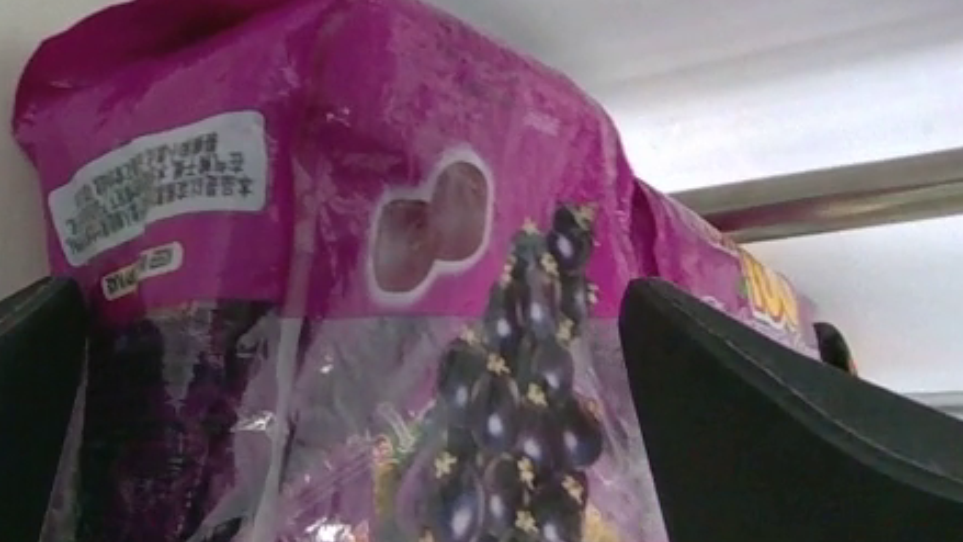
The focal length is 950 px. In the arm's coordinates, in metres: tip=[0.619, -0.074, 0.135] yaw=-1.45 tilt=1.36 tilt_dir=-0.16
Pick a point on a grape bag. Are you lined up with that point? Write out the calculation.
Grape bag: pixel (356, 218)
Where the gripper would land if lowered straight down: (357, 286)
Error right in the picture ≈ -0.021 m
Error up in the picture ≈ 0.004 m
Picture right, in the arm's axes = (cos(yaw), sin(yaw)) = (cos(-1.45), sin(-1.45)) = (0.121, -0.993)
Picture up, in the arm's axes = (-sin(yaw), cos(yaw)) = (0.993, 0.121)
Move = error right × picture right + error up × picture up = -0.021 × (0.121, -0.993) + 0.004 × (0.993, 0.121) = (0.001, 0.021) m
New position = tip + move = (0.619, -0.074) + (0.001, 0.021) = (0.620, -0.053) m
Distance to move = √(0.001² + 0.021²) = 0.021 m
Lined up (within 0.02 m)? 0.021 ≥ 0.02, so no
